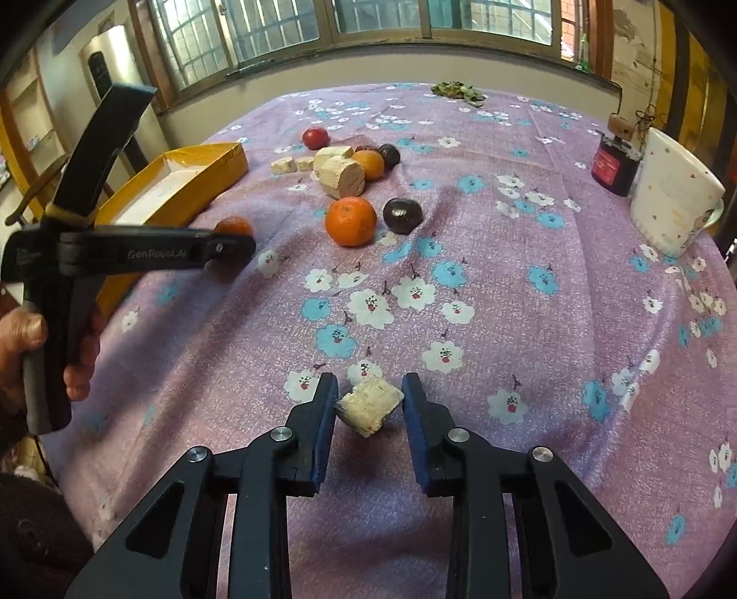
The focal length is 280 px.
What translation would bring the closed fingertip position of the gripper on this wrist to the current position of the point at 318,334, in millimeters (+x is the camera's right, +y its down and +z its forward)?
(-28, -21, 26)

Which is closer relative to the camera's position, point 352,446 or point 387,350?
point 352,446

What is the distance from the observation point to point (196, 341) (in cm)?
15.2

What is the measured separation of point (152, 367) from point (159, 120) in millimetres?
2295

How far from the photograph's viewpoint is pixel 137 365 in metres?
0.160

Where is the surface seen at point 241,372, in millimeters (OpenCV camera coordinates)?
(-71, 37, 148)

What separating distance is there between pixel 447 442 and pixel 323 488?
0.067 m

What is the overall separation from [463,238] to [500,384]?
10.7 centimetres

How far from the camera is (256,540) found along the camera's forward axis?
4.0 cm

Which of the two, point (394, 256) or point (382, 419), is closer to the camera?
point (382, 419)

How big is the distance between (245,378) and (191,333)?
64 mm

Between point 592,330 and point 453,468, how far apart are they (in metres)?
0.132

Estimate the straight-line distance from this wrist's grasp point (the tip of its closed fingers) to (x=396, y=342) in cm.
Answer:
3.0

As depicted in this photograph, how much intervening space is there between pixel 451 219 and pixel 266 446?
193 millimetres

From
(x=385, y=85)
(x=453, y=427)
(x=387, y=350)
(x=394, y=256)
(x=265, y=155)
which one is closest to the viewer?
(x=453, y=427)

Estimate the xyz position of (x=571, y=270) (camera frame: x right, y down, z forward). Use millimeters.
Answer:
(143, -26, 159)

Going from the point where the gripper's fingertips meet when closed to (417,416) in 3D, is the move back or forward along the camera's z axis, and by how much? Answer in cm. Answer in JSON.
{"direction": "back", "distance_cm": 3.7}

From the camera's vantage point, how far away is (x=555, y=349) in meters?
0.131

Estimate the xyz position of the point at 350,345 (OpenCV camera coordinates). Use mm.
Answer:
(-8, 20, 149)

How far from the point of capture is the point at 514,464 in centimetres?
6.6

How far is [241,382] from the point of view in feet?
0.472

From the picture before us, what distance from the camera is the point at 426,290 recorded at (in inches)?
6.55

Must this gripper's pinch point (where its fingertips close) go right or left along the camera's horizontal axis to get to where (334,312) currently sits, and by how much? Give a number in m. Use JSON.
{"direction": "left", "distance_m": 0.019}

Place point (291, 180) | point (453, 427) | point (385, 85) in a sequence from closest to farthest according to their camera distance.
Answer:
point (453, 427) < point (291, 180) < point (385, 85)

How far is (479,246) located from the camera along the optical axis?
0.601 feet

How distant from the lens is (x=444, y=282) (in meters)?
0.168

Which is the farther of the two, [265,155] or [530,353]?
[265,155]
